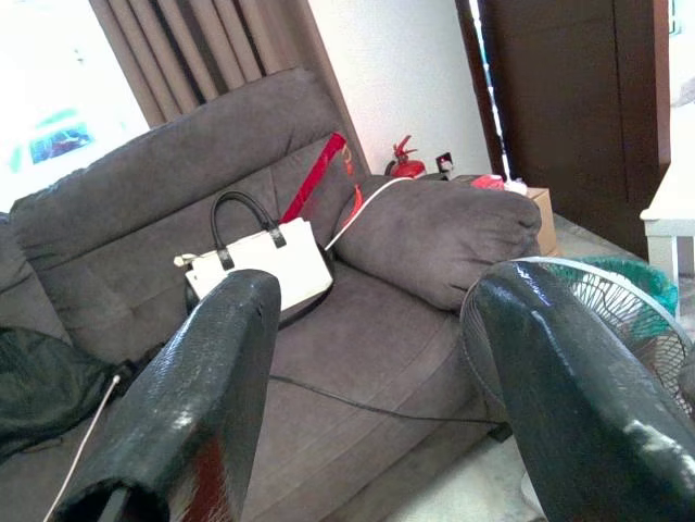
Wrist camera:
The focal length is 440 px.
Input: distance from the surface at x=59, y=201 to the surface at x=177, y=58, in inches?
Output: ~23.0in
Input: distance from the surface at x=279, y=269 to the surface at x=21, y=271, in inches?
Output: ~24.4in
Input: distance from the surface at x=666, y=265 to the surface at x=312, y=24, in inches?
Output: ~48.8in
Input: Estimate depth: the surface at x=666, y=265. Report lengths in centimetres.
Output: ~102.8cm
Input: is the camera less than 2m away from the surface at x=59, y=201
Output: yes
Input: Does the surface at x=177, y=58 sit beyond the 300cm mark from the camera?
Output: no
